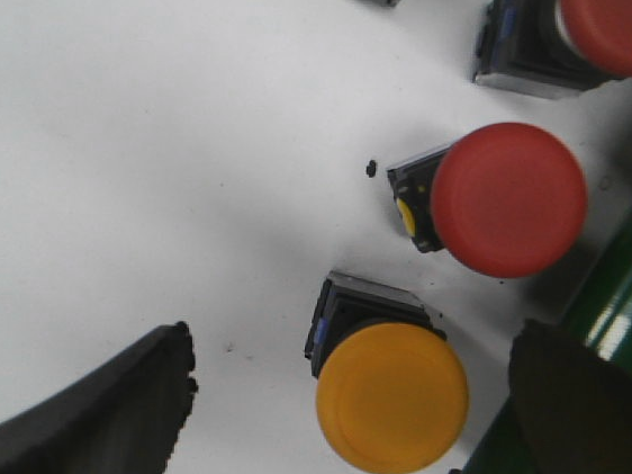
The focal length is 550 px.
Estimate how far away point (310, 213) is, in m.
0.204
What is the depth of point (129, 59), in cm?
19.3
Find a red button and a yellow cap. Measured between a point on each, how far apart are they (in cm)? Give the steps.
Red button: at (507, 205), depth ≈ 13.4 cm
Yellow cap: at (393, 394), depth ≈ 13.5 cm
Offset in the image plane ≈ 5.4 cm
Depth offset = 13.5 - 13.4 = 0.1 cm
Total distance = √(offset in the image plane² + depth offset²) = √(5.4² + 0.1²) = 5.4 cm
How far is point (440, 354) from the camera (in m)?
0.136
